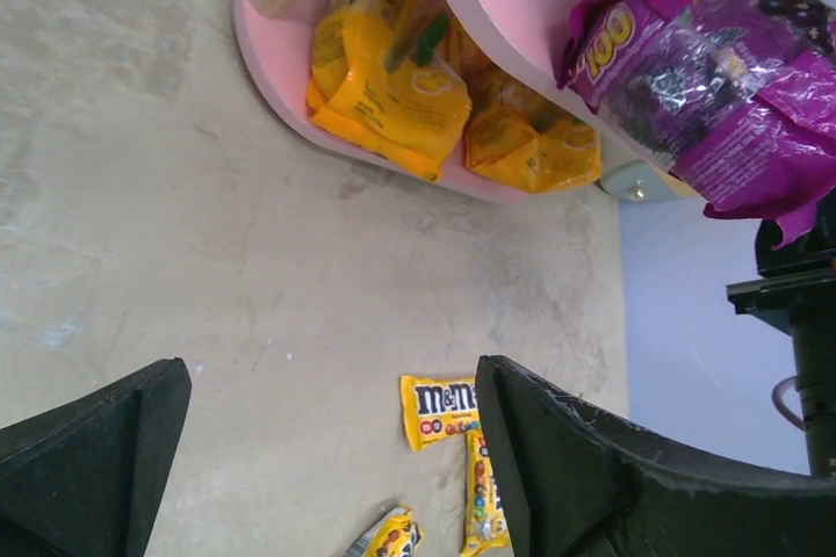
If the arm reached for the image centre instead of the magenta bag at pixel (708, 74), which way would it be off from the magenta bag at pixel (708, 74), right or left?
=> left
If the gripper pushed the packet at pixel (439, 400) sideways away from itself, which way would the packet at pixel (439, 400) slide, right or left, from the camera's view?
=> right
